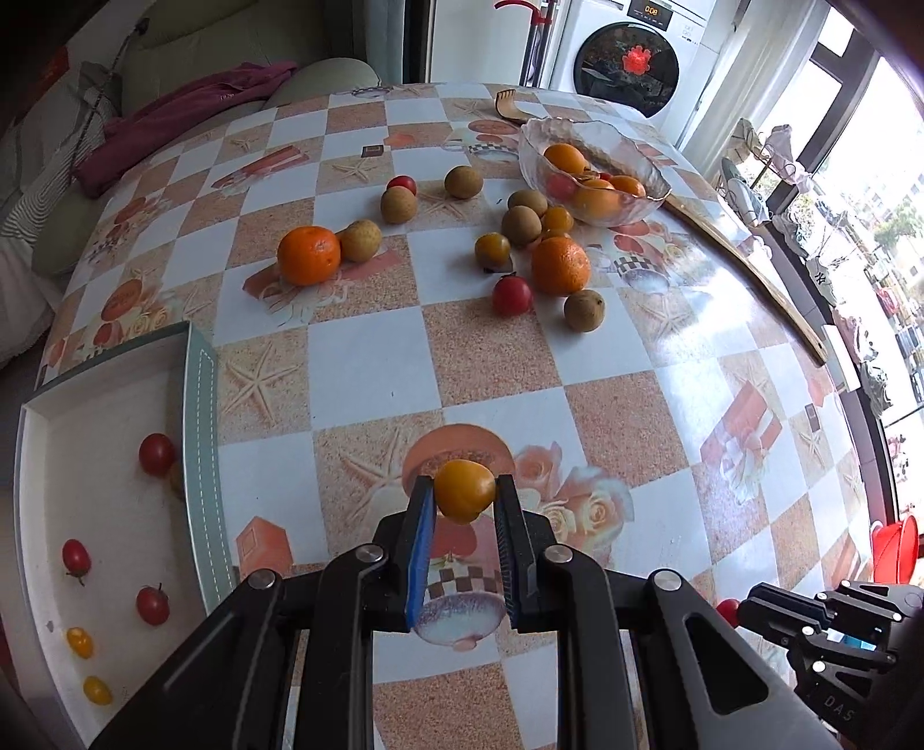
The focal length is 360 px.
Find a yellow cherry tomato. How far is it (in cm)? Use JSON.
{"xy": [464, 489], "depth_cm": 10.9}
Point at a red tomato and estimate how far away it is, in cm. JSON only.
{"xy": [511, 295], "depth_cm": 18.7}
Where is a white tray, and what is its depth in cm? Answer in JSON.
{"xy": [200, 416], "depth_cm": 14.0}
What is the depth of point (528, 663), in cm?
13.1
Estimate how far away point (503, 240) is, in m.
0.206
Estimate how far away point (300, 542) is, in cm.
14.3
